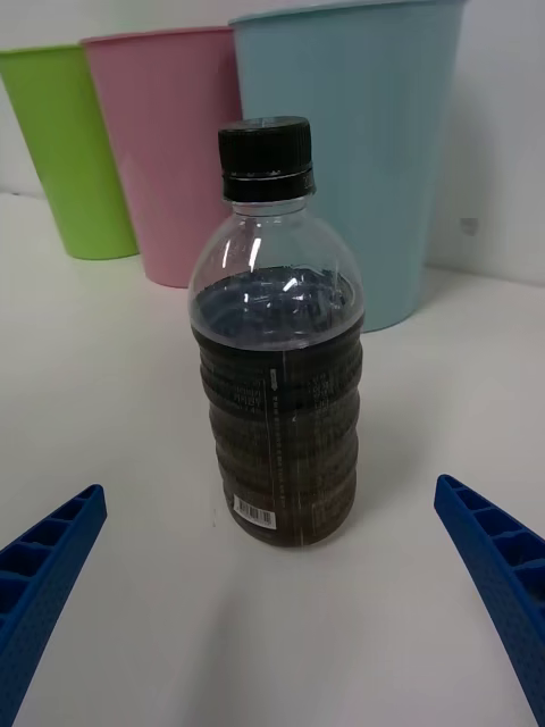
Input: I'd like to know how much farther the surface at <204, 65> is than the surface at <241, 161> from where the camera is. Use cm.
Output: 23.2 centimetres
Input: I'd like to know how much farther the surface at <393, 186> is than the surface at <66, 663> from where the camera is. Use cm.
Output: 13.1 centimetres
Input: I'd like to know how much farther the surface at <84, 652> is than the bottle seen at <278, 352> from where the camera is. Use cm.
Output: 3.6 centimetres
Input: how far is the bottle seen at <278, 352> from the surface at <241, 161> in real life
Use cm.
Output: 6.2 centimetres
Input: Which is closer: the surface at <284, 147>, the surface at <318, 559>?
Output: the surface at <284, 147>
